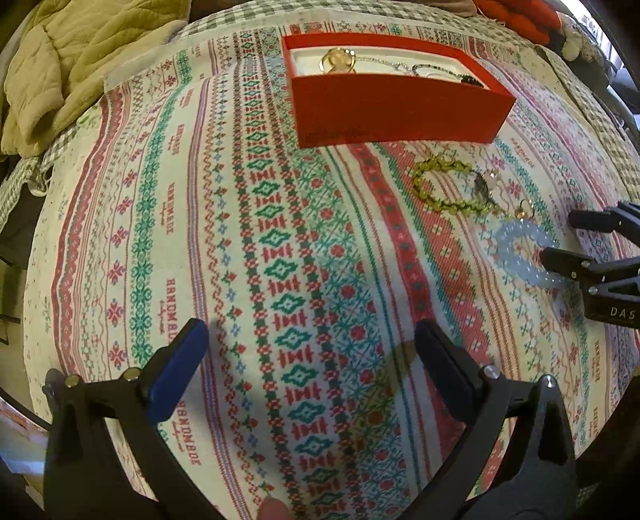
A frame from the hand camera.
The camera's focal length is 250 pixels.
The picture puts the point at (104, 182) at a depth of 18.1 centimetres.
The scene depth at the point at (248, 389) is 10.3 centimetres.
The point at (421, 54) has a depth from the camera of 15.7 centimetres.
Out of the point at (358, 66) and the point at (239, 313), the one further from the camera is the point at (358, 66).
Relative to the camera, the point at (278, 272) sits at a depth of 12.6 centimetres.
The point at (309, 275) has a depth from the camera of 12.5 centimetres.
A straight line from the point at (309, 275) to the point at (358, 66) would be 16.4 centimetres long.
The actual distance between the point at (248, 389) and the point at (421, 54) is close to 29.1 centimetres.
